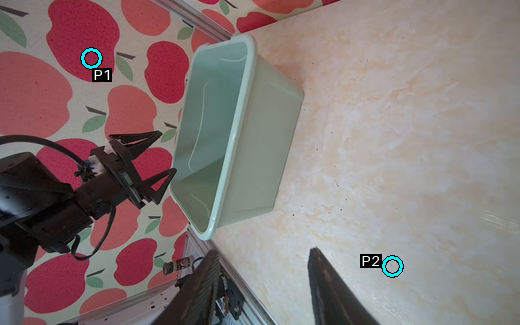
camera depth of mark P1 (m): 0.49
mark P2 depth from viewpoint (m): 0.29
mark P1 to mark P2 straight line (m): 0.81
